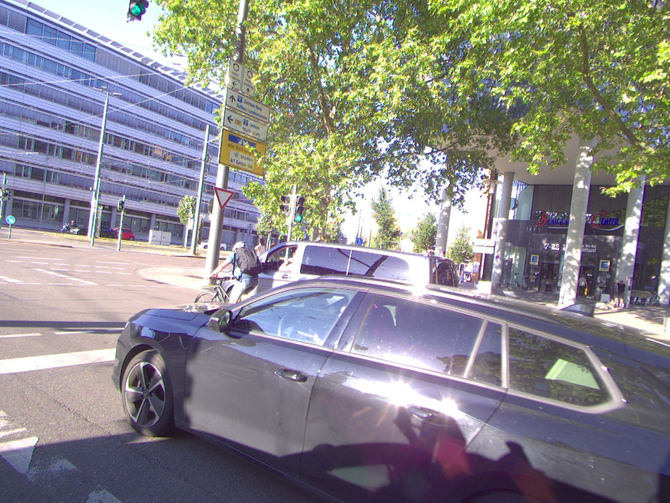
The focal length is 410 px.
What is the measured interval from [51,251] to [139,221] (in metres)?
46.6

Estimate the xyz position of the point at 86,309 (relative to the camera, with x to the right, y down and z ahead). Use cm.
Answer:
(-477, 107, 807)

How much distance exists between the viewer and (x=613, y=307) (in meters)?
25.7

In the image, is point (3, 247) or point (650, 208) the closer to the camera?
point (3, 247)

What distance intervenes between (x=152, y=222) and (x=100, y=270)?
175 feet

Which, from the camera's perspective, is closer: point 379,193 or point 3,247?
point 3,247

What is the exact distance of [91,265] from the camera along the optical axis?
1702 cm

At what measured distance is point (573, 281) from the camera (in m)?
22.4

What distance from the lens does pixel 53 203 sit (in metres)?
55.1

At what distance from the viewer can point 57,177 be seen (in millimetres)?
54314

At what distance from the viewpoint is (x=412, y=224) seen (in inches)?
1925

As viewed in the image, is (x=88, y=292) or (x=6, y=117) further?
(x=6, y=117)

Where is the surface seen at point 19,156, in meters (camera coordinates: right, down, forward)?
(-38.01, -10.95, 51.08)

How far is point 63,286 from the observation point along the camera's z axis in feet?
35.0

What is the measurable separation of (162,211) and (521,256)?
173 feet

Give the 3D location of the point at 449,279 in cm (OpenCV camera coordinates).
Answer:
(204, 48, 725)

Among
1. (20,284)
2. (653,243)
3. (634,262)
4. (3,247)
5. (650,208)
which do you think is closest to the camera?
(20,284)

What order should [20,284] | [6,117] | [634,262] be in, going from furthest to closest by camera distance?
1. [6,117]
2. [634,262]
3. [20,284]

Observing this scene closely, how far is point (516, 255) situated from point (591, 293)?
7114 mm

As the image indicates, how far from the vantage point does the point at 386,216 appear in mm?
38585

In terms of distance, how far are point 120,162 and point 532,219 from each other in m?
54.5

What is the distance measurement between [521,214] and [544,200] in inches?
95.0

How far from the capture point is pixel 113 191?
59.7m
